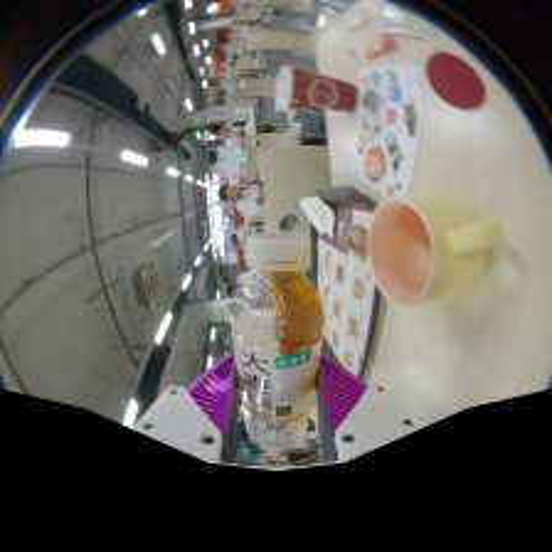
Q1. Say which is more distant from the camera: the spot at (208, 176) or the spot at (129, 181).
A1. spot at (208, 176)

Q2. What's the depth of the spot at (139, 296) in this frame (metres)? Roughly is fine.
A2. 3.8

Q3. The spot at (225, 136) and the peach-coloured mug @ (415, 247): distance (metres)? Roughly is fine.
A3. 3.0

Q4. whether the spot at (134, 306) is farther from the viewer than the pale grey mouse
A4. not in the image

